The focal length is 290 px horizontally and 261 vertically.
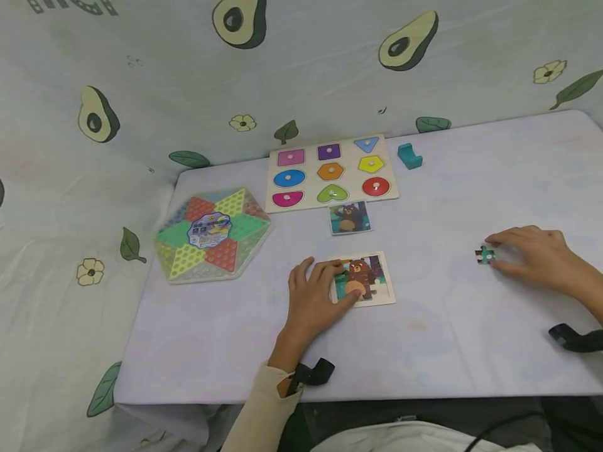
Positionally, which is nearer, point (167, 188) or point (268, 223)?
point (268, 223)

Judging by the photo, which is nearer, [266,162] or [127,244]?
[127,244]

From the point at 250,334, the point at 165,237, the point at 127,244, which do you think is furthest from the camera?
the point at 165,237

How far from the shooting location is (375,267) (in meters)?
0.528

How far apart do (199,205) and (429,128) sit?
59.1 cm

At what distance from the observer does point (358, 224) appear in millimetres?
586

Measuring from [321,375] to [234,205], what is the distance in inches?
17.12

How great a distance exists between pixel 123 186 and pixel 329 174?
17.76 inches

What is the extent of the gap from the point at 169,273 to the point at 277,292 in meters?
0.243

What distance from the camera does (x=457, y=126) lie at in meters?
0.680

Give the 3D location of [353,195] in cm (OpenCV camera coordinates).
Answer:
(11.5, -7.5, 62.8)

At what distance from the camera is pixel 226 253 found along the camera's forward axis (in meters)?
0.599

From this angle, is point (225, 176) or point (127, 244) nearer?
point (127, 244)

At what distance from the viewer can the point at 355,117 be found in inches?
25.71

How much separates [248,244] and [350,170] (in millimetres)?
299

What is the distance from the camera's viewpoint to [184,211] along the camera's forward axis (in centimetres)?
70.0

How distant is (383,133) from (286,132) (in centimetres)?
23.9

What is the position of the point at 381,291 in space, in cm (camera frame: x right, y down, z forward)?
(14.1, 12.9, 50.0)

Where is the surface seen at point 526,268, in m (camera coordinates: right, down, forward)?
(0.333, 0.070, 0.415)

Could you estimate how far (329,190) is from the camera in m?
0.648

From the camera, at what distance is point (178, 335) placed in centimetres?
54.5

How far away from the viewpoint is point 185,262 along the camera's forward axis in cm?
61.2

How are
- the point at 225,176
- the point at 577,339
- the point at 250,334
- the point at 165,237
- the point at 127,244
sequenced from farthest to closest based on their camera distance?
1. the point at 225,176
2. the point at 165,237
3. the point at 127,244
4. the point at 250,334
5. the point at 577,339
